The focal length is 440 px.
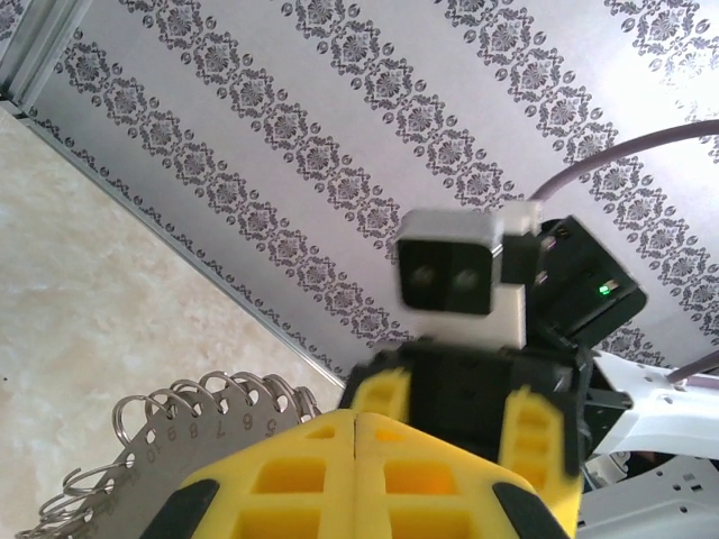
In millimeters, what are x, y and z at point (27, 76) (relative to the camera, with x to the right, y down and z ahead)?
(-429, -259, 577)

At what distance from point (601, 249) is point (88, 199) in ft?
1.795

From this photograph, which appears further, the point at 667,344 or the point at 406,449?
the point at 667,344

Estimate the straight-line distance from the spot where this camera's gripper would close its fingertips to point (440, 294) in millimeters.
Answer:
107

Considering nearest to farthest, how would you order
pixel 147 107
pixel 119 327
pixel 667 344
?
pixel 119 327 < pixel 147 107 < pixel 667 344

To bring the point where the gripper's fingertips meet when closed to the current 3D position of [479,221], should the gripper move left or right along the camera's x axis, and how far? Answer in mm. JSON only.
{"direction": "right", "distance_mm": 50}

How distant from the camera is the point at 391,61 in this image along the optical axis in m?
0.549

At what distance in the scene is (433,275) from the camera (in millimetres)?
186

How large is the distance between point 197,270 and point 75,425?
0.910 feet

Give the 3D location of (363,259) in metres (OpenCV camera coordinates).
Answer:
(0.017, -0.020, 0.671)

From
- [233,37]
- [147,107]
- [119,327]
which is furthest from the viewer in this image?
[147,107]

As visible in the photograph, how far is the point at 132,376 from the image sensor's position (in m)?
0.422

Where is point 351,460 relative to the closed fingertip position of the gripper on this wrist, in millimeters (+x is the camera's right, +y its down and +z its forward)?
(-1, -4, -24)

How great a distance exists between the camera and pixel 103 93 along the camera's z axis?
597 millimetres

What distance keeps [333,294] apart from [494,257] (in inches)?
21.17

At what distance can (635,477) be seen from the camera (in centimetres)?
42.2

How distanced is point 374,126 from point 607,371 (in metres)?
0.409

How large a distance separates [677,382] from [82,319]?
20.17 inches

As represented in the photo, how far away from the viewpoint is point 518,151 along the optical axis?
58.2cm

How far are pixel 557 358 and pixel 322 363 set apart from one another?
0.588 m

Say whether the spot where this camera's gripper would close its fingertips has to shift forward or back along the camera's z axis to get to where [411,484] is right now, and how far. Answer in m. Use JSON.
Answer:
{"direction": "back", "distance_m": 0.020}

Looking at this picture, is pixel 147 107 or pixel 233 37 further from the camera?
pixel 147 107

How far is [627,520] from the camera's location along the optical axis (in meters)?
0.400

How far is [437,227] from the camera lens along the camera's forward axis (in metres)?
0.179

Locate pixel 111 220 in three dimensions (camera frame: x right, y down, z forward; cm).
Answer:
(-29.5, -6.4, 53.8)

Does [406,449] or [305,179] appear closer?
[406,449]

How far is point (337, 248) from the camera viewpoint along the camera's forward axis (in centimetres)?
66.7
